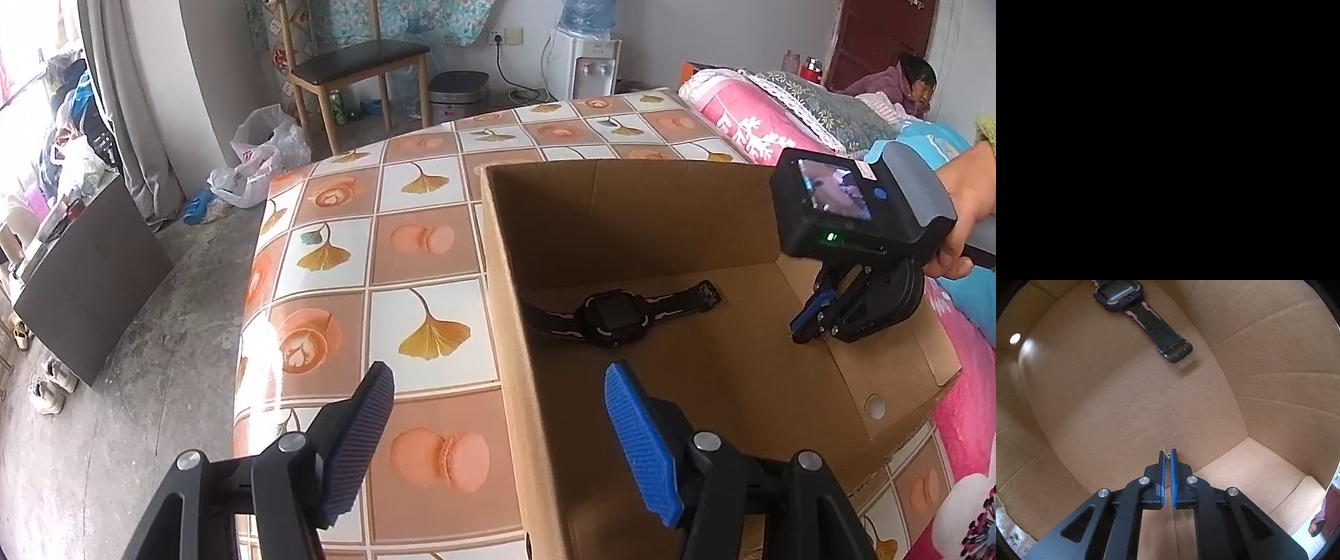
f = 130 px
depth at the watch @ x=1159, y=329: 9 cm.
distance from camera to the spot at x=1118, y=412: 12 cm.
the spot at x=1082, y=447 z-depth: 12 cm.
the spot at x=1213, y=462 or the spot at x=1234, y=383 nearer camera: The spot at x=1234, y=383.
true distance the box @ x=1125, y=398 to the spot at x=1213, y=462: 12 cm.
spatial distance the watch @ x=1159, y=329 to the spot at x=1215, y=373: 7 cm.
